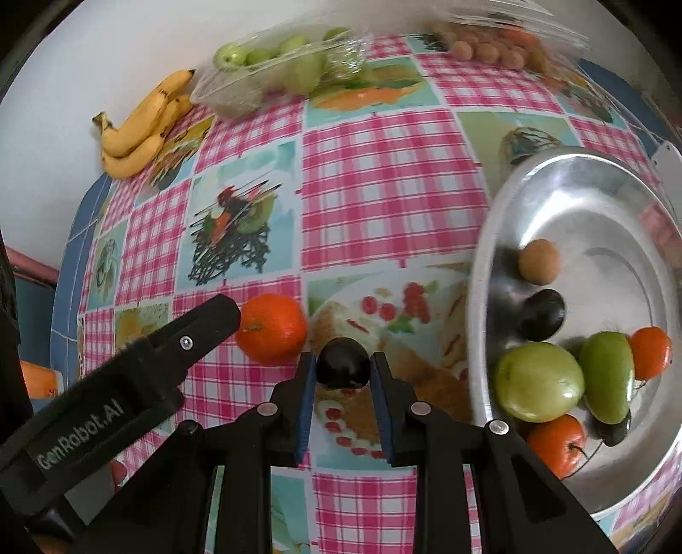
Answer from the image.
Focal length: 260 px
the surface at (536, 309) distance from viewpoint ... 4.0 inches.
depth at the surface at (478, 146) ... 5.8 inches.
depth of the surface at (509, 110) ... 5.6 inches.
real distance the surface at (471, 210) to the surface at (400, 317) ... 3.1 inches.
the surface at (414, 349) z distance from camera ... 5.3 inches.
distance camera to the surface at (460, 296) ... 5.2 inches.
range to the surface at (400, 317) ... 5.5 inches.
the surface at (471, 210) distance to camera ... 5.5 inches.
